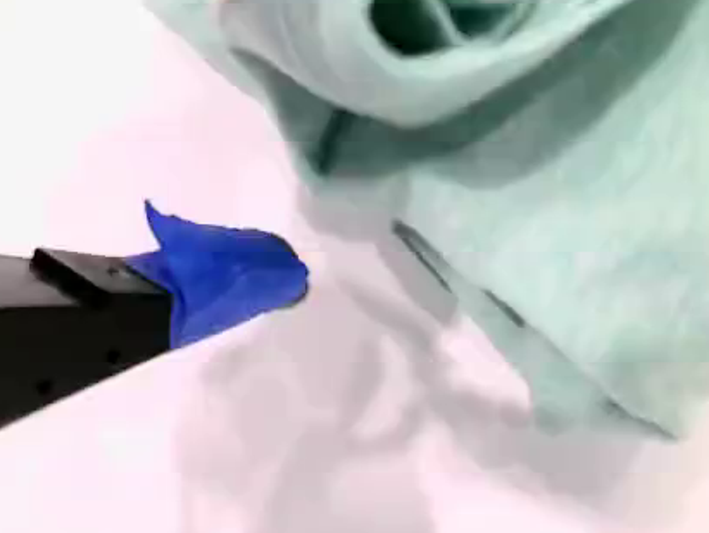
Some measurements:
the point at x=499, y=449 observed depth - 5.7 inches
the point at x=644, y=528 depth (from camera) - 5.1 inches
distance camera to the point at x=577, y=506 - 5.4 inches
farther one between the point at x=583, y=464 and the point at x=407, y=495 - The point at x=407, y=495
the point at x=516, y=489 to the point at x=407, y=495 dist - 1.0 inches
